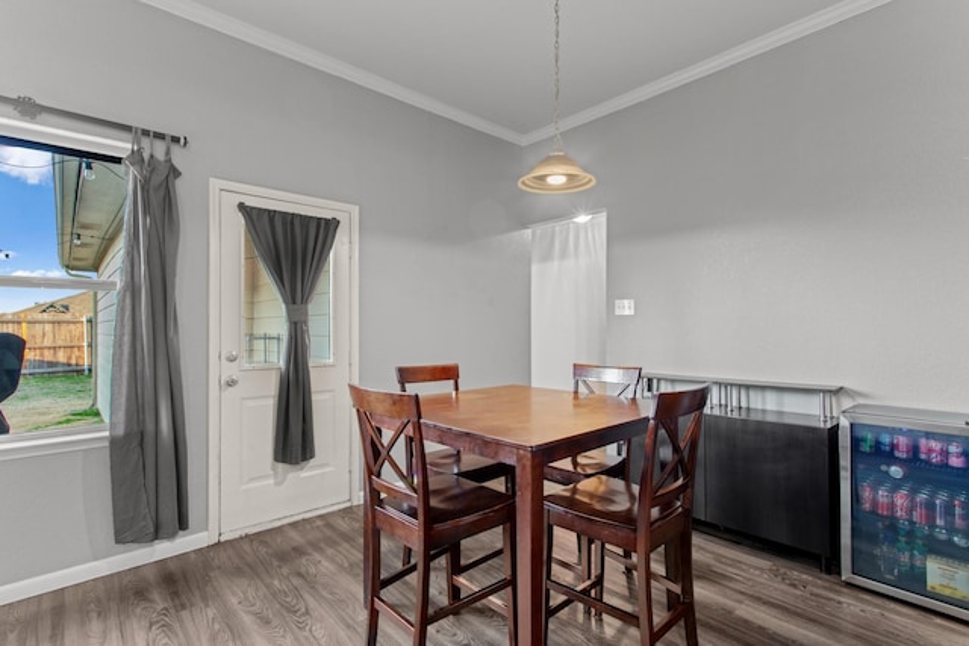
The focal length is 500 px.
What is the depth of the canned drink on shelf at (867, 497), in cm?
242.6
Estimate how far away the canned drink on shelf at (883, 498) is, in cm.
237.9
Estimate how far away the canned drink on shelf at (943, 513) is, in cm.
222.9
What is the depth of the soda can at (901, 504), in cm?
233.4
